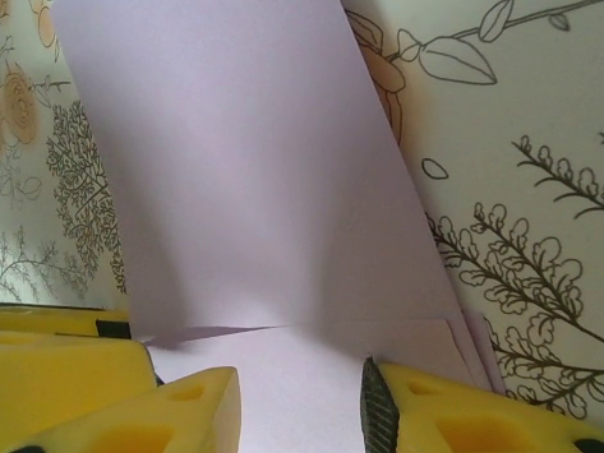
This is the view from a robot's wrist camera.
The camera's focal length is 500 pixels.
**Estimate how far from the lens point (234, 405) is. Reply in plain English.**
The camera is separated from point (234, 405) by 8.7 cm.

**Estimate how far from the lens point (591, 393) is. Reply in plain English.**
The camera is separated from point (591, 393) by 7.0 cm.

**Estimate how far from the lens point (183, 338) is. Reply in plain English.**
The camera is separated from point (183, 338) by 13.8 cm.

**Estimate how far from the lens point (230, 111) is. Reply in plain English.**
The camera is separated from point (230, 111) by 10.2 cm.

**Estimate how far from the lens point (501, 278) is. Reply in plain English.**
The camera is separated from point (501, 278) by 7.4 cm.

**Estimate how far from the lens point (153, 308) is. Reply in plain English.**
The camera is separated from point (153, 308) by 14.6 cm.

